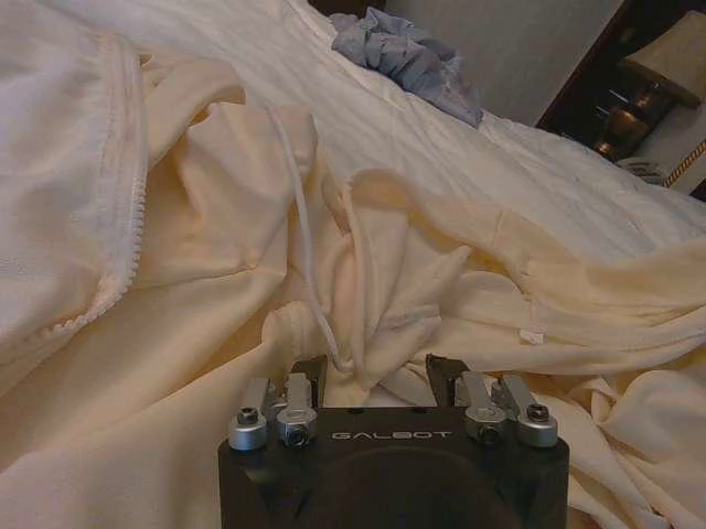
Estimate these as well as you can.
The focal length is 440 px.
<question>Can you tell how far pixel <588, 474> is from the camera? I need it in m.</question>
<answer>0.209 metres</answer>
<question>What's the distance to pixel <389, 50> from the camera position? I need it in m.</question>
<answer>0.946 metres</answer>
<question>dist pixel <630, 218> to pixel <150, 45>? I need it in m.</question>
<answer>0.945 metres</answer>
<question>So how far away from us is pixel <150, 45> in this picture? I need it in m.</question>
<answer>0.431 metres</answer>
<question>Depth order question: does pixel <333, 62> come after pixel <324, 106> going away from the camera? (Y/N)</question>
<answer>Y</answer>
